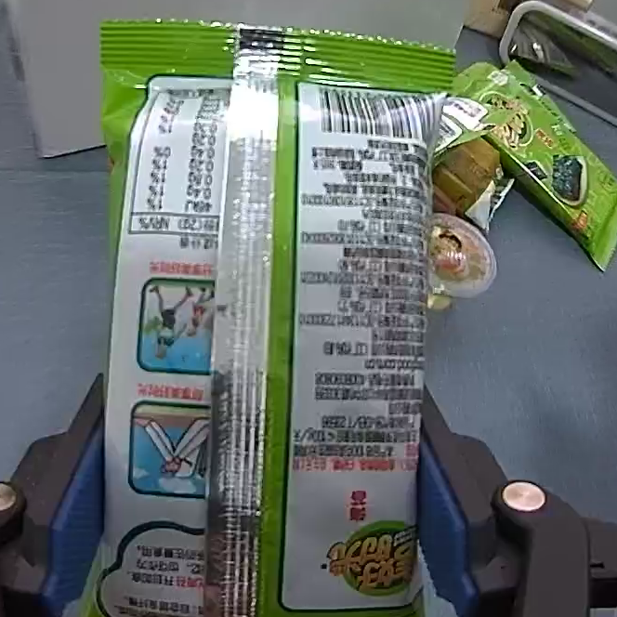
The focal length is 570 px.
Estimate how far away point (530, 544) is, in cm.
6.4
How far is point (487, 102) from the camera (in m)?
0.337
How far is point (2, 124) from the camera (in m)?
0.308
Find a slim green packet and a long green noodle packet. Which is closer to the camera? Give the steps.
Slim green packet: at (526, 150), depth ~ 32.5 cm
Long green noodle packet: at (257, 578), depth ~ 8.7 cm
Depths: 8.7 < 32.5
Closer: long green noodle packet
